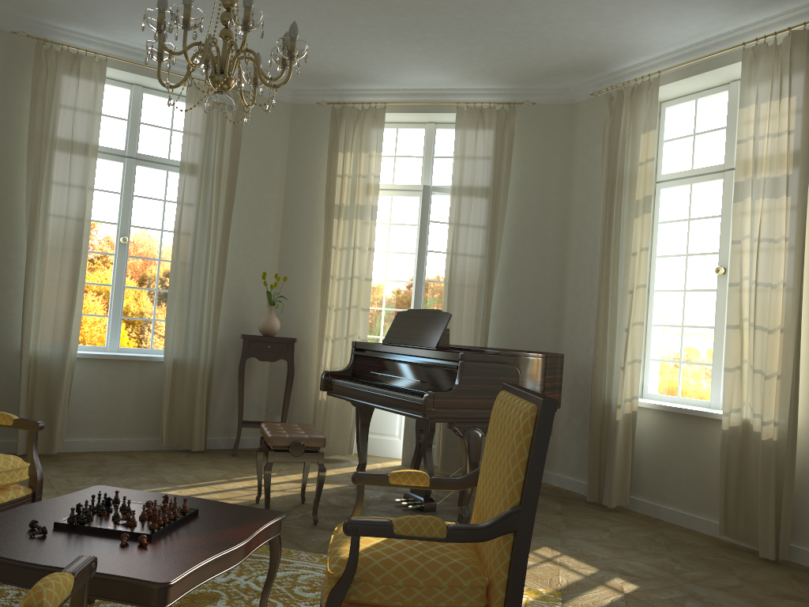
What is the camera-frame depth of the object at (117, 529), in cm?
254.6
